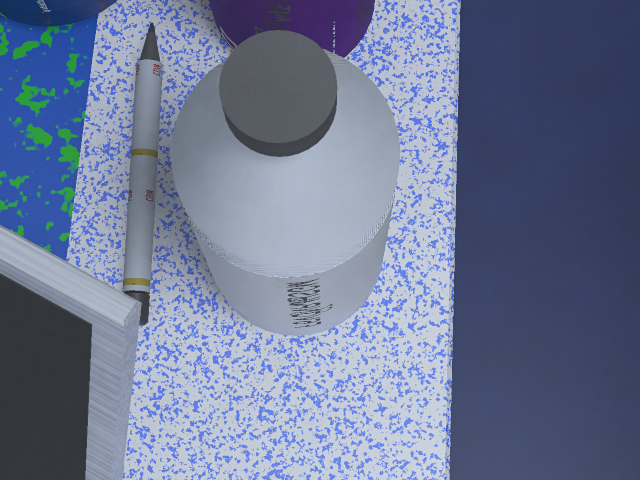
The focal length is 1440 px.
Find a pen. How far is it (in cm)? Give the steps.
Pixel: (143, 175)
Endpoints: (130, 173), (156, 174)
Span in pixels = √((156 - 130)² + (174 - 173)²) = 26 px
Physical span ≈ 1.0 cm
Distance from the camera = focal length × physical span / span in pixels = 1440 × 1.0 / 26 = 55.4 cm
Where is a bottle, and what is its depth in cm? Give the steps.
Pixel: (288, 181)
Endpoints: (191, 224), (398, 137)
Span in pixels = √((398 - 191)² + (224 - 137)²) = 225 px
Physical span ≈ 6.6 cm
Distance from the camera = focal length × physical span / span in pixels = 1440 × 6.6 / 225 = 42.2 cm
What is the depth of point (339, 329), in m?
0.56
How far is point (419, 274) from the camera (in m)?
0.56
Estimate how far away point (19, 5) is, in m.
0.56
